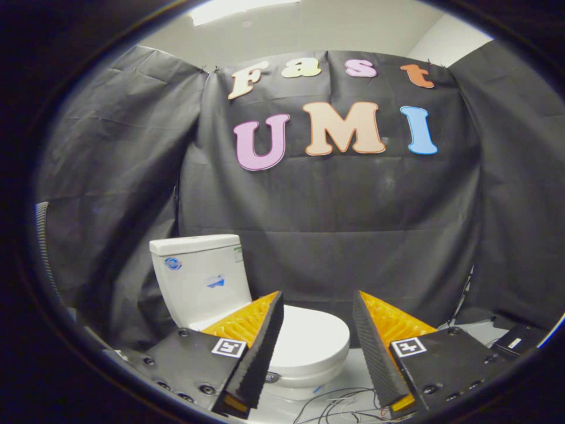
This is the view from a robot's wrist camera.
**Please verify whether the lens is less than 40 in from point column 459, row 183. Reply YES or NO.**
YES

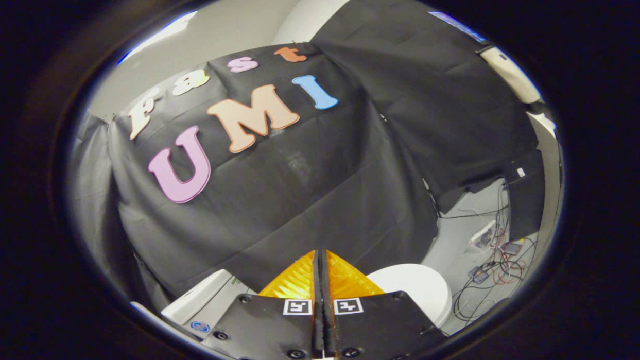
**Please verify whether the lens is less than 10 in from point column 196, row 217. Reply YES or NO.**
NO

